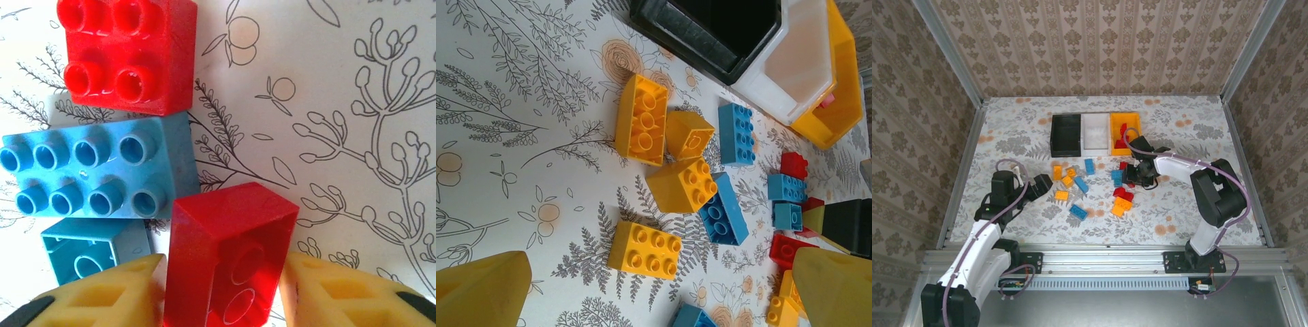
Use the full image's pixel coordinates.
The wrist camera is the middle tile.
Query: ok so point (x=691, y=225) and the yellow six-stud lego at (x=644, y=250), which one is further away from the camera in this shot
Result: point (x=691, y=225)
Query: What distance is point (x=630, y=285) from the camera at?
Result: about 192 mm
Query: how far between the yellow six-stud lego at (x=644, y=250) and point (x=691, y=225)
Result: about 72 mm
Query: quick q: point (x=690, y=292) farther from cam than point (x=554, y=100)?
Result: yes
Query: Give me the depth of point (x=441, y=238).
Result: about 129 mm
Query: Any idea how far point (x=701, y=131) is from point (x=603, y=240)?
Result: about 118 mm
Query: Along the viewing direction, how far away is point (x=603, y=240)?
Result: about 184 mm
